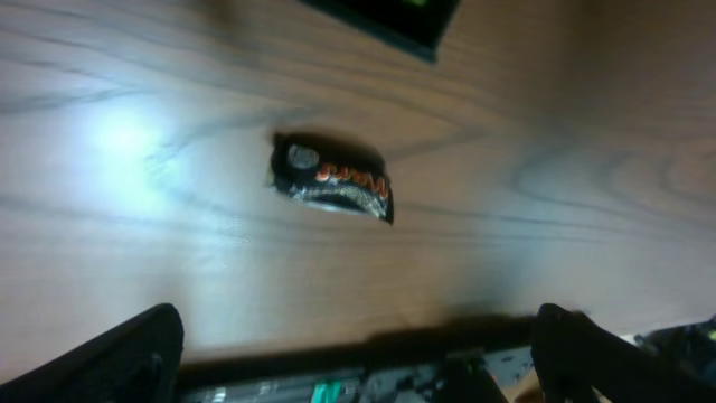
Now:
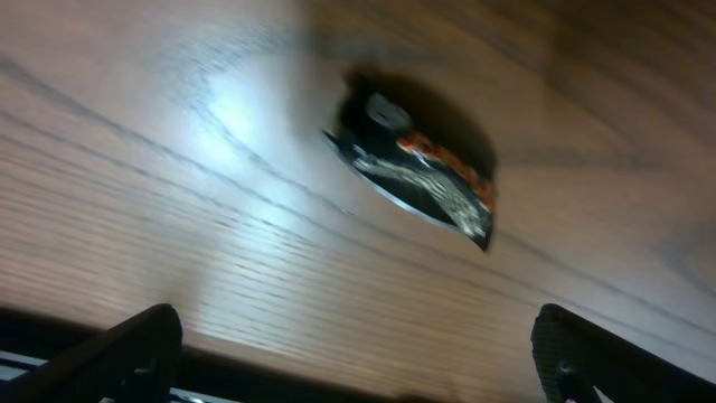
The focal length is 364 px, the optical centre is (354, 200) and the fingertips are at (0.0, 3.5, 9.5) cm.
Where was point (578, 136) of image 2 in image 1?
[429, 130]
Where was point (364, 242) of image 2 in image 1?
[310, 240]
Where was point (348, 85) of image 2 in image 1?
[271, 145]
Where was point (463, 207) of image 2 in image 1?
[371, 200]
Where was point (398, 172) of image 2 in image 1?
[322, 194]
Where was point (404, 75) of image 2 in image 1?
[306, 125]
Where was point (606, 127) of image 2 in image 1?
[444, 120]
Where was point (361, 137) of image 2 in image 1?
[292, 180]
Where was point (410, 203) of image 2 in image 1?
[334, 207]
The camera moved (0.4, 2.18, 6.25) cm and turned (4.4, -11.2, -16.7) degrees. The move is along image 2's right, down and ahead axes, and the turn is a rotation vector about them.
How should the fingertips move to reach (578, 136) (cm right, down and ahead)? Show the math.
Same point in image 1: (429, 130)
Lens distortion: small
Without the rotation = (429, 130) rotated by (-4.4, 11.2, 16.7) degrees = (520, 191)
Parallax in x = 520 − 578 = -58 px
Pixels from centre = 520 − 354 = 166 px
Depth = (focal length × move right − pixels from centre × move ahead) ÷ parallax = (364 × 0.4 − 166 × 6.25) ÷ (-58) = (145.6 − 1037.5) ÷ (-58) = -891.9 ÷ (-58) = 15.4 cm
Right of the camera = (x − centre x) × depth ÷ focal length = (578 − 354) × 15.4 ÷ 364 = 9.5 cm
Down from the camera = (y − centre y) × depth ÷ focal length = (136 − 200) × 15.4 ÷ 364 = -2.7 cm
Offset = (right, down, depth) − fingertips = (9.5, -2.7, 15.4) − (0.0, 3.5, 9.5) = (9.5, -6.2, 5.9) cm
If I closed now, would that point be between the fingertips? no
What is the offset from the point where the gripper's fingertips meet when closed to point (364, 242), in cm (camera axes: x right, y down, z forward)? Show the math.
Same point in image 1: (310, 240)
Lens distortion: small
Without the rotation = (310, 240) rotated by (-4.4, 11.2, 16.7) degrees = (367, 264)
Parallax in y = 264 − 242 = 22 px
Pixels from centre = 264 − 200 = 64 px
Depth = (focal length × move down − pixels from centre × move ahead) ÷ parallax = (364 × 2.18 − 64 × 6.25) ÷ 22 = (793.52 − 400) ÷ 22 = 393.52 ÷ 22 = 17.9 cm
Right of the camera = (x − centre x) × depth ÷ focal length = (364 − 354) × 17.9 ÷ 364 = 0.5 cm
Down from the camera = (y − centre y) × depth ÷ focal length = (242 − 200) × 17.9 ÷ 364 = 2.1 cm
Offset = (right, down, depth) − fingertips = (0.5, 2.1, 17.9) − (0.0, 3.5, 9.5) = (0.5, -1.4, 8.4) cm
If I closed now, would that point be between the fingertips? no
